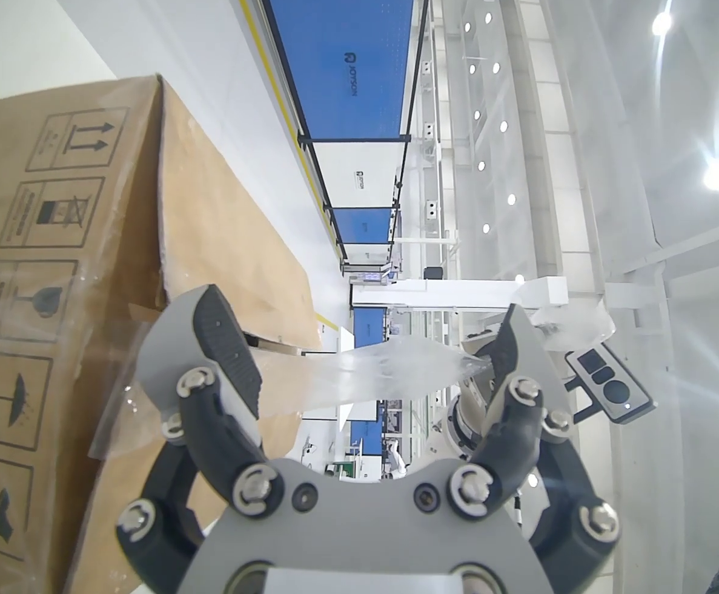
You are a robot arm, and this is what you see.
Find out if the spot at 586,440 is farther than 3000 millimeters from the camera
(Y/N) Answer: Y.
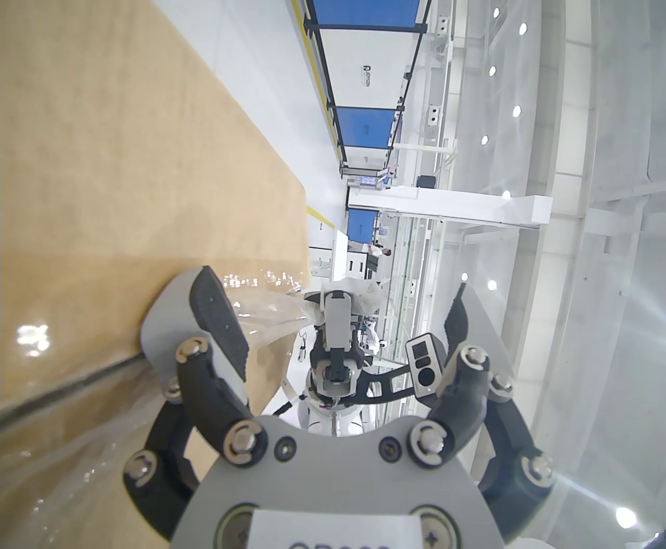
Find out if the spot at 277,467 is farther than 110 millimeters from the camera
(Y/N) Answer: N.
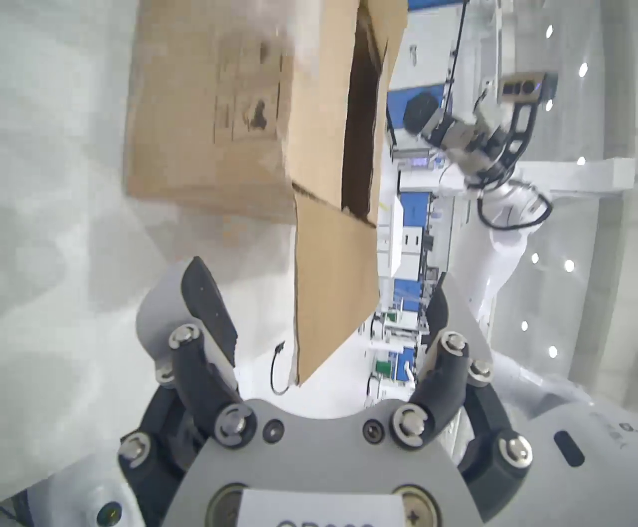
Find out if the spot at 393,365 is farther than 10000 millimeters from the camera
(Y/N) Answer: N.
